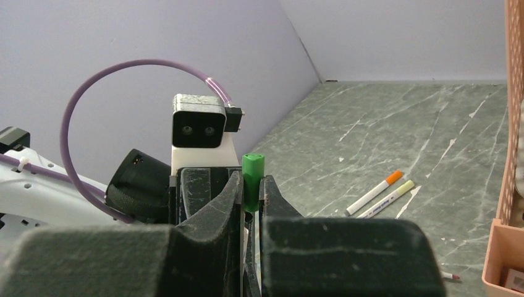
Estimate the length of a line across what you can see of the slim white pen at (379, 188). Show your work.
Physical span ≈ 12.3 cm
Endpoints: (345, 214), (401, 172)
Apparent span = √((401 - 345)² + (214 - 172)²) = 70 px
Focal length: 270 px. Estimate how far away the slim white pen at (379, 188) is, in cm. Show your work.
Distance from the camera = focal length × physical span / apparent span = 270 × 12.3 / 70 = 47.4 cm
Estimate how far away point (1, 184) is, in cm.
26.9
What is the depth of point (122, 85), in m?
0.650
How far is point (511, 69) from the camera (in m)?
0.292
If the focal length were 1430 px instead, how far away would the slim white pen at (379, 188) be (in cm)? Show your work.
Distance from the camera = focal length × physical span / apparent span = 1430 × 12.3 / 70 = 251.3 cm
